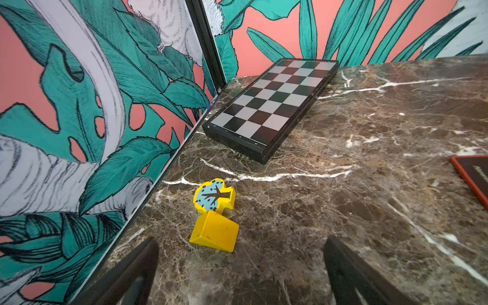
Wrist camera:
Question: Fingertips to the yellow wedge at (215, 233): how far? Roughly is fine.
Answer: Roughly 99 mm.

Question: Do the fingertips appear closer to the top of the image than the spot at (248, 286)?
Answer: Yes.

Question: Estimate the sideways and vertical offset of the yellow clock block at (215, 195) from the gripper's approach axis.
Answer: Left 33 mm; down 63 mm.

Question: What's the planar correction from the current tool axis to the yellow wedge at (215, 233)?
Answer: Left 27 mm; down 71 mm.

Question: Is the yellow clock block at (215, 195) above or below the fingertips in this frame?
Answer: Above.

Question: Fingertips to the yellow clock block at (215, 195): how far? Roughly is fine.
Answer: Roughly 132 mm.

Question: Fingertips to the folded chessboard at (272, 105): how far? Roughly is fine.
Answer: Roughly 251 mm.

